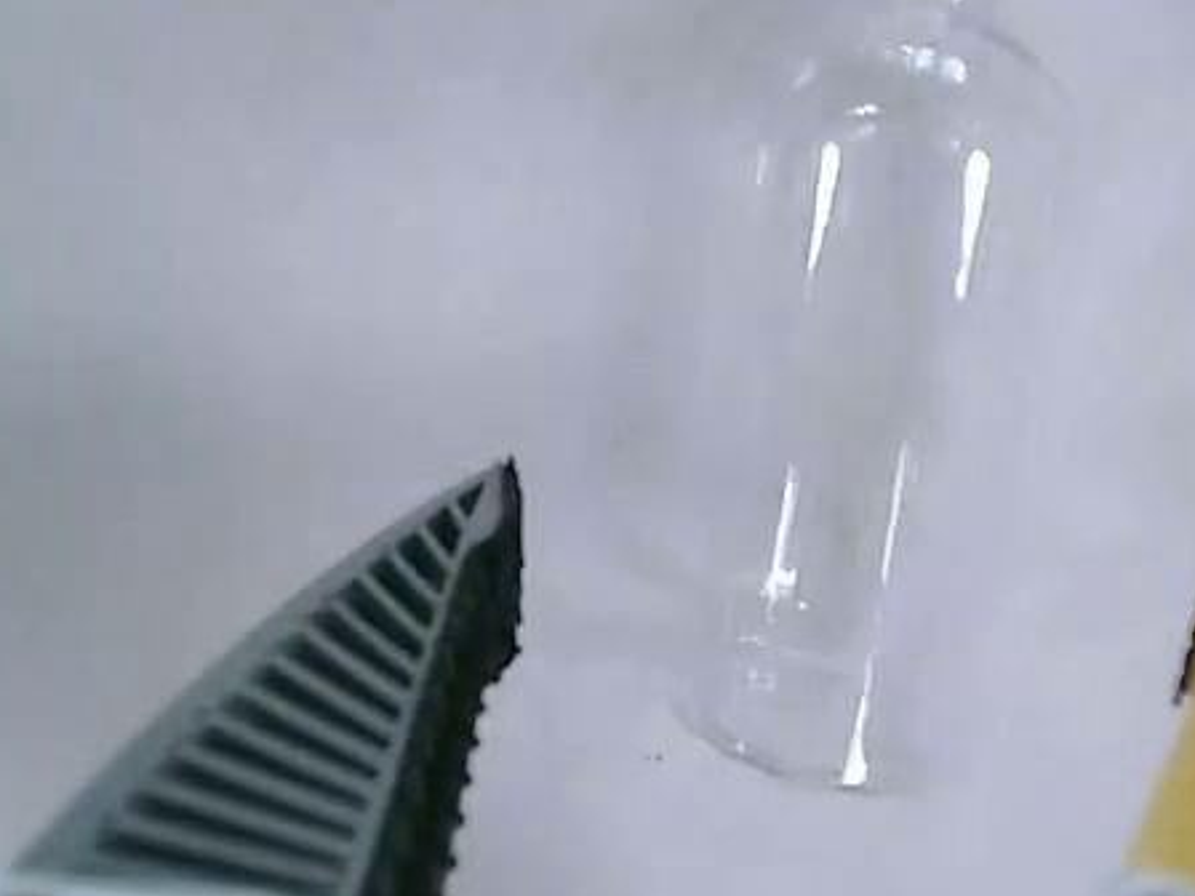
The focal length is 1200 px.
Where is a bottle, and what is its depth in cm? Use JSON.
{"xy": [870, 233], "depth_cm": 18.2}
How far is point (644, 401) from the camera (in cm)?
18.5
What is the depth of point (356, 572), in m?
0.106
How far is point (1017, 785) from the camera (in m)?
0.190
